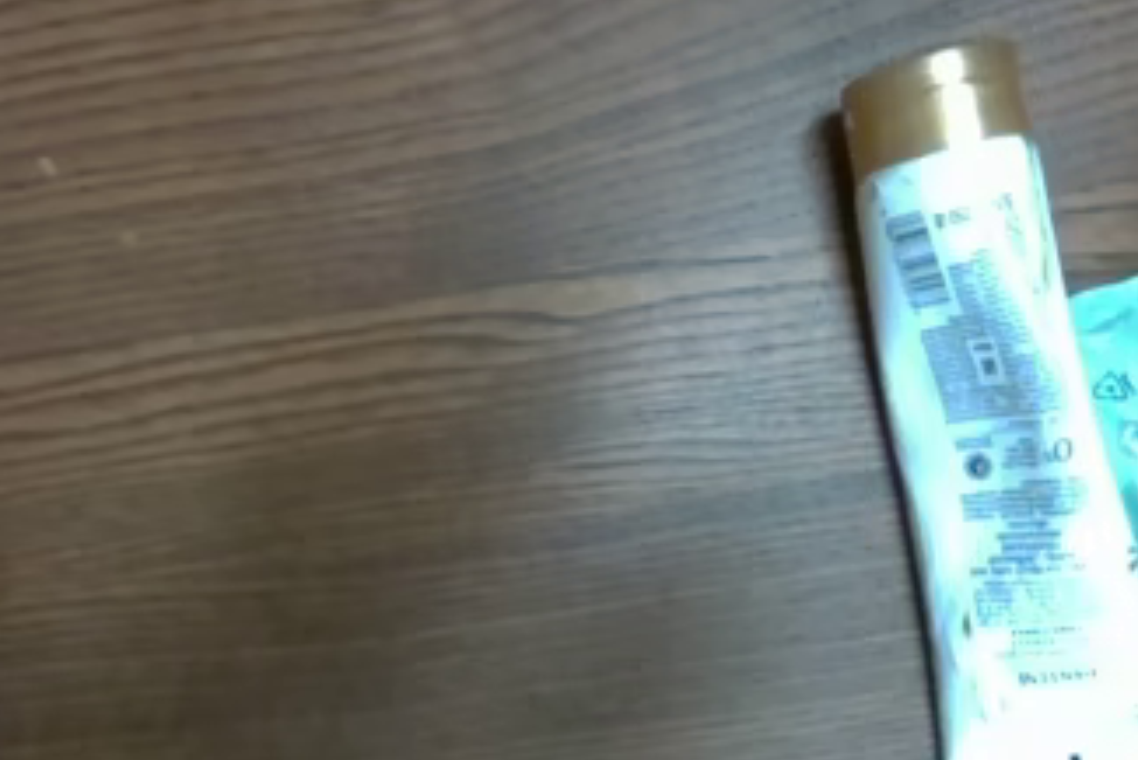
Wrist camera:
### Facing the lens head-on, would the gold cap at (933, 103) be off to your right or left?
left

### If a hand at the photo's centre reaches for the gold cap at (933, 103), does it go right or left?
right

